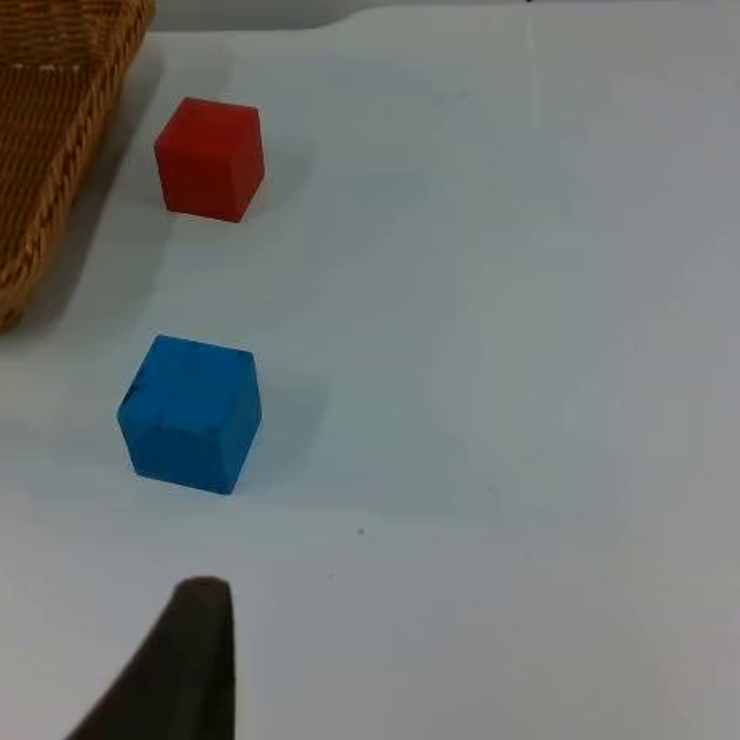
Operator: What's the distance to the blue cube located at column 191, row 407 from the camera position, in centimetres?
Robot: 43.0 cm
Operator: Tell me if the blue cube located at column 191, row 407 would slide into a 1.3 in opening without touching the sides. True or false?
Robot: False
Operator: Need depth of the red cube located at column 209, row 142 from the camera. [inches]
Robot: 21.9 in
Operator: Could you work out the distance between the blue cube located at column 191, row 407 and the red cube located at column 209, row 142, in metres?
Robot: 0.192 m
